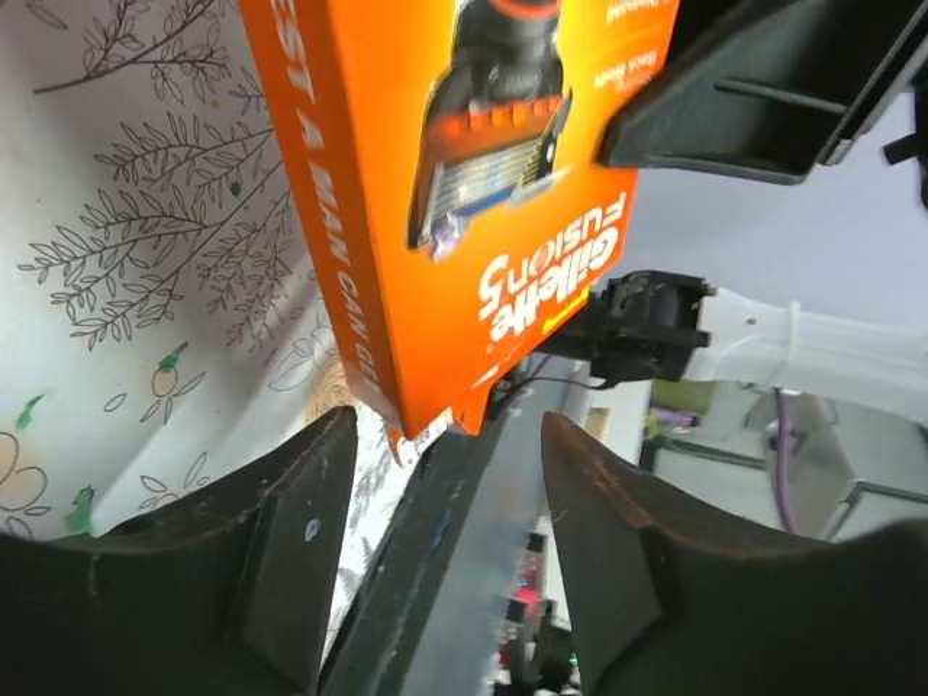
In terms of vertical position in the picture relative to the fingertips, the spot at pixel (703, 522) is further down.
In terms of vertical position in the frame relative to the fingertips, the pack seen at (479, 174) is further up.
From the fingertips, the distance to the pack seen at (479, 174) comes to 65mm.
